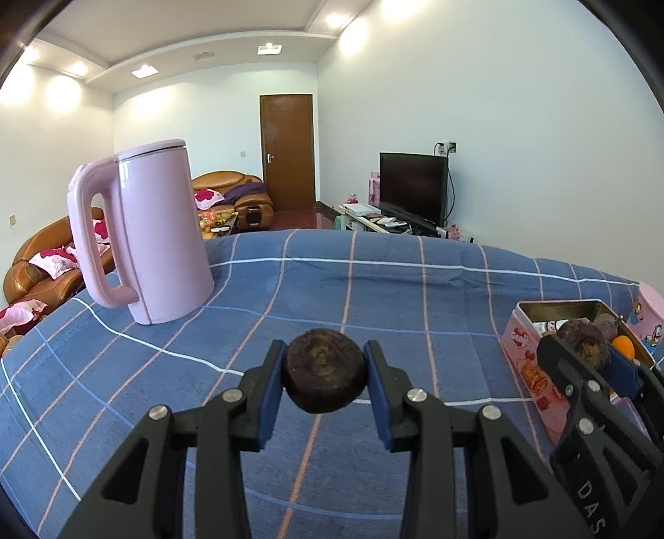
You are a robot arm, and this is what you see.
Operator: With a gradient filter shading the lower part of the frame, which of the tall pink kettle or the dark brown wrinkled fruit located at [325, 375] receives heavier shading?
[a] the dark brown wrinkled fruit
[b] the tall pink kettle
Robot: a
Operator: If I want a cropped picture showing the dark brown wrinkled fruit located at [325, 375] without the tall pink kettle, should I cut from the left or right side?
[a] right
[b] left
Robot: b
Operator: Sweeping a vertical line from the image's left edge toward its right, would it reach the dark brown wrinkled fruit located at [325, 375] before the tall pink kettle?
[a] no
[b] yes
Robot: a
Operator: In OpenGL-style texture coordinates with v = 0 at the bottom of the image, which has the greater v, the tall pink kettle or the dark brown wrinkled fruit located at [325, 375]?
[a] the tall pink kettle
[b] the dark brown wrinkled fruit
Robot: a
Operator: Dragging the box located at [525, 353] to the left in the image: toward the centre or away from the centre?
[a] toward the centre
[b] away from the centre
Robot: a
